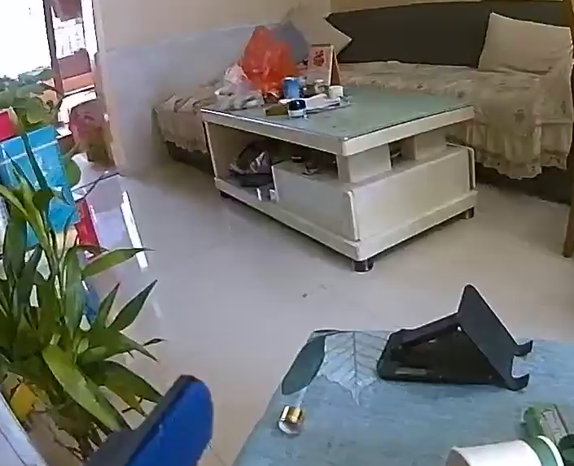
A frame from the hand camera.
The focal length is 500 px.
Of pixel (487, 146) and pixel (199, 403), the one with the larger depth is pixel (487, 146).
The distance from the camera to pixel (106, 15) comes out to two hundred ninety-seven centimetres.
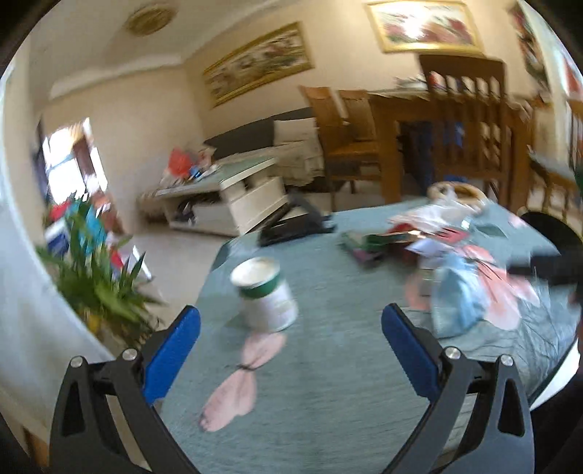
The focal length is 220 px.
Of pixel (322, 186) and pixel (191, 78), the one with the larger depth is pixel (191, 78).
The distance from the camera to pixel (374, 387) comes out to seventeen centimetres.
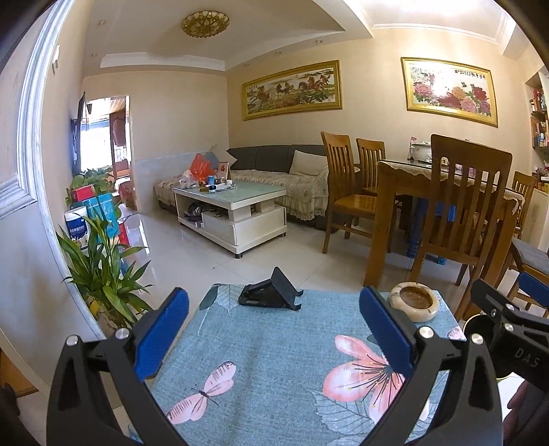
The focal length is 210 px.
Of pixel (261, 380) and pixel (234, 253), the one with the larger depth is pixel (234, 253).
The distance from the camera to pixel (389, 225) comes out to one hundred two centimetres.
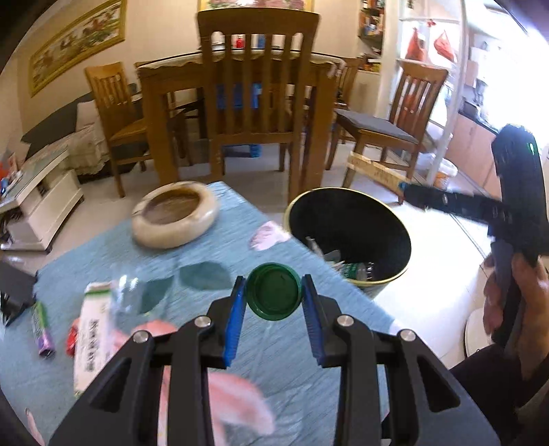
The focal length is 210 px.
Of pixel (222, 314) and pixel (262, 313), the one with the larger depth is pixel (262, 313).
The distance from the camera to pixel (389, 220) comes out to forty-one centimetres.
